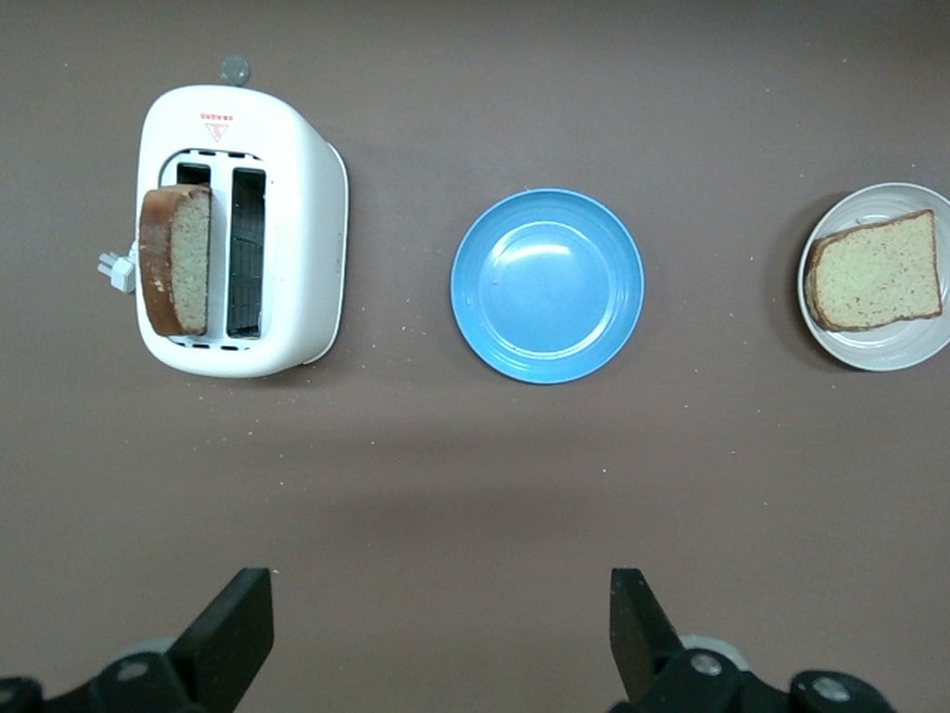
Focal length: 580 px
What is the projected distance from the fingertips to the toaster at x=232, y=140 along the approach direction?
About 28.3 centimeters
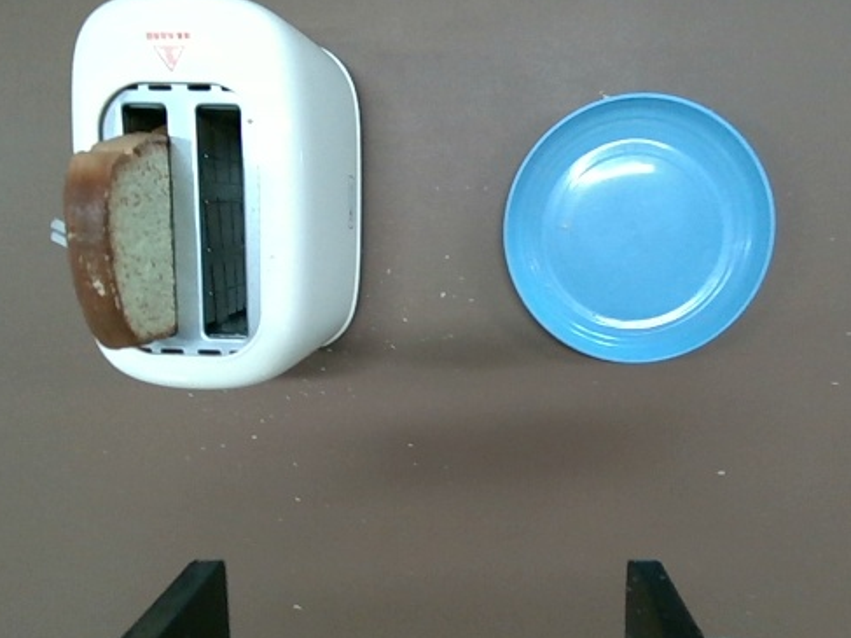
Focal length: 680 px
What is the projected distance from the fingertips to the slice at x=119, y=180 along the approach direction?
About 16.5 centimeters
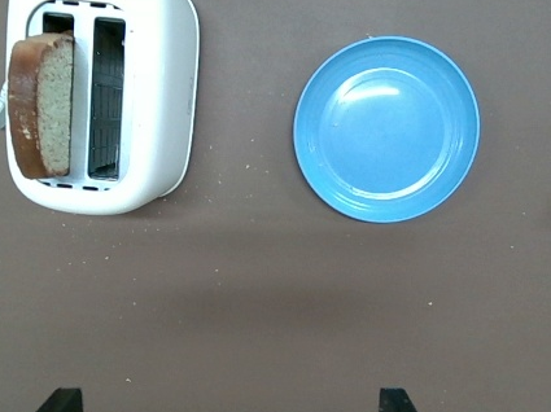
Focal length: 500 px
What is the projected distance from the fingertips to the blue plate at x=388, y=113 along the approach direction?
About 40.2 centimeters
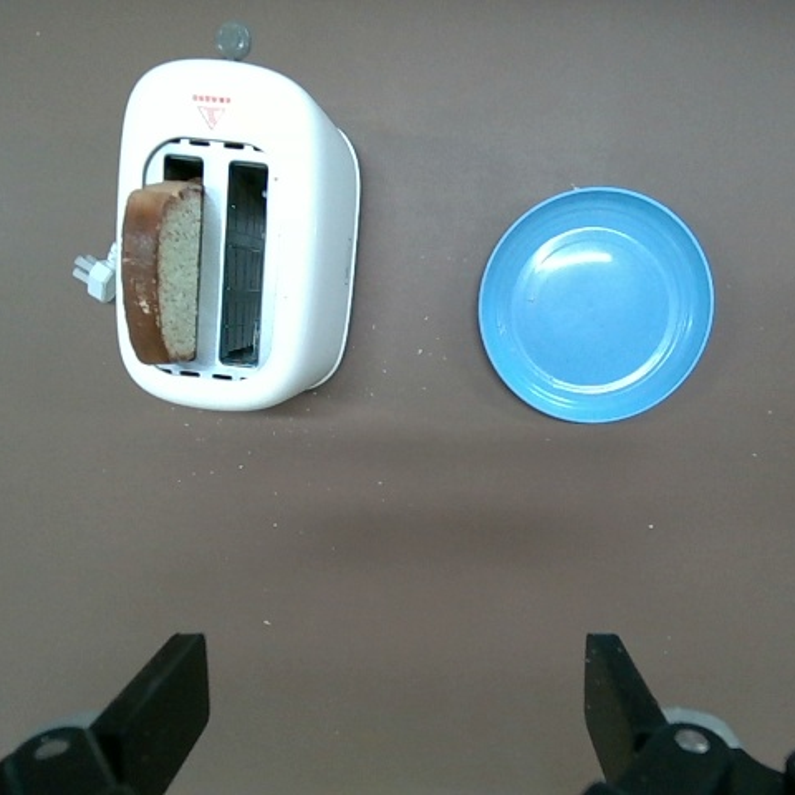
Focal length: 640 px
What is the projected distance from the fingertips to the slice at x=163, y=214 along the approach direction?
About 19.4 centimeters
